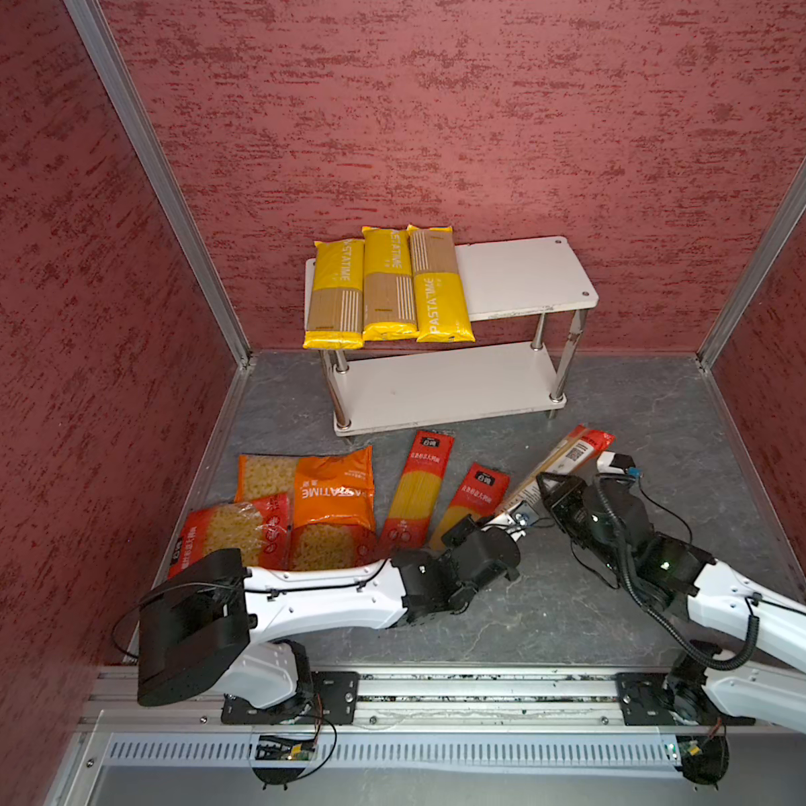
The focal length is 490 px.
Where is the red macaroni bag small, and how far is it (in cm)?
(258, 528), 86.5 cm
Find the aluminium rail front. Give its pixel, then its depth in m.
(525, 702), 0.767 m
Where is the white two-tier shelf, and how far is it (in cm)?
(541, 277), 87.1 cm
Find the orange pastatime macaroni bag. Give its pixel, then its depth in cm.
(337, 483), 93.1 cm
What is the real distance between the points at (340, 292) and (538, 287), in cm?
34.0
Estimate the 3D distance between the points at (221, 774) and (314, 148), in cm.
101.3
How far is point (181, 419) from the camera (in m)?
1.01
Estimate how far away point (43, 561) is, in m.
0.67
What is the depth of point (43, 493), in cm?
66.4
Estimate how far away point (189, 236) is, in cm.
98.7
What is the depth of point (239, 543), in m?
0.85
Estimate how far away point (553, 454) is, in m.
0.83
